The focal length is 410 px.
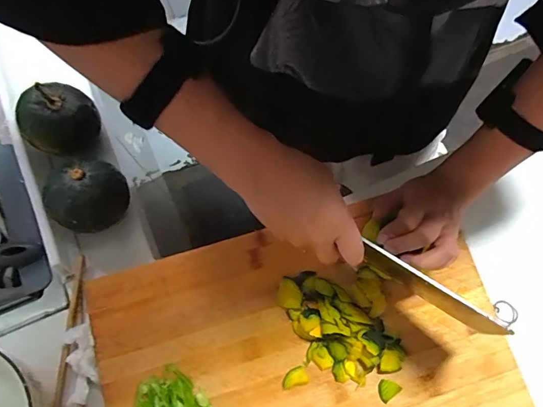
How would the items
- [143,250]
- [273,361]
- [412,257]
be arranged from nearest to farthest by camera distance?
[412,257], [273,361], [143,250]

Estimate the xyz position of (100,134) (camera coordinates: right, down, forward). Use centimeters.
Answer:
(-20.3, -8.1, 50.3)

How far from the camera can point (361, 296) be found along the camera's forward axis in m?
0.421

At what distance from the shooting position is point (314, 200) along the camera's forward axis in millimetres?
319

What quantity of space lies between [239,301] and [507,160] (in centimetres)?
30.5

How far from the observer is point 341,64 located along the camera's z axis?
387 mm

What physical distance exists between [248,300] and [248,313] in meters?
0.013

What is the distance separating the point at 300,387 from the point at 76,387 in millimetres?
228

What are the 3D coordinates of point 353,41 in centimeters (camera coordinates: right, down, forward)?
(7.4, -14.3, 36.5)

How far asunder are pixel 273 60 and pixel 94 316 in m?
0.323

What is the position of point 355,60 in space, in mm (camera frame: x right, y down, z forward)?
(79, -131, 379)

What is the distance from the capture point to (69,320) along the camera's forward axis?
443mm

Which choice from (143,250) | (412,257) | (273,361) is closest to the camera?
(412,257)

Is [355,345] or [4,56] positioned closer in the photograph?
[355,345]

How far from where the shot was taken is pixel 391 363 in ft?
1.328

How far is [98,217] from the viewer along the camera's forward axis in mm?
446

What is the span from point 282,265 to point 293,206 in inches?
5.73

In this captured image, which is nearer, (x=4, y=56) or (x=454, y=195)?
(x=454, y=195)

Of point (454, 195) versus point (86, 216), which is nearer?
point (454, 195)

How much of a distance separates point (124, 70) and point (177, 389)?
0.980 ft

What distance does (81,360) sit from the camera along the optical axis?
16.36 inches

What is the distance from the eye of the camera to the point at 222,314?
1.407 feet

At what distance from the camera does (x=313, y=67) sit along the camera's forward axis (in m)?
0.397
